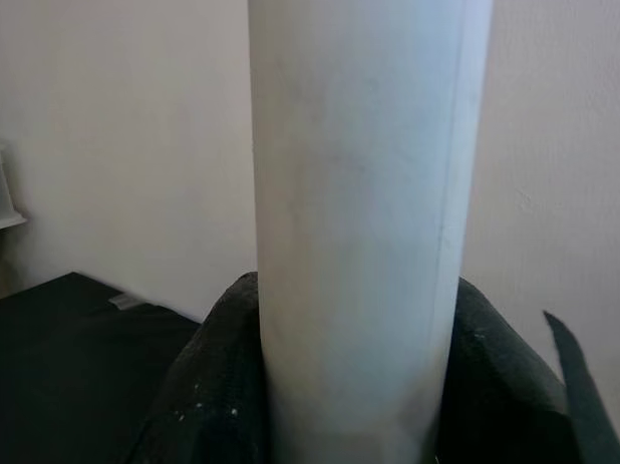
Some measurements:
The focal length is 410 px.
### Of the point at 423,223 and the point at 584,274, which is a longer way from the camera? Reply in plain English.
Farther: the point at 584,274

### Of the point at 584,119 and the point at 467,401, which has the smaller depth? Reply in plain English.
The closer one is the point at 467,401.

### Guess how far the point at 527,194 is from the lens. Answer in centimetres. A rough figure will do. Reply in plain English.
Depth: 31 cm.

### the depth at the point at 360,402? Answer in centimetres. A rough figure will do. Reply in plain English.
About 6 cm.

### camera to the point at 503,203 distance pls
Answer in centimetres. A rough figure will do. Reply in plain English.
Maybe 32 cm.

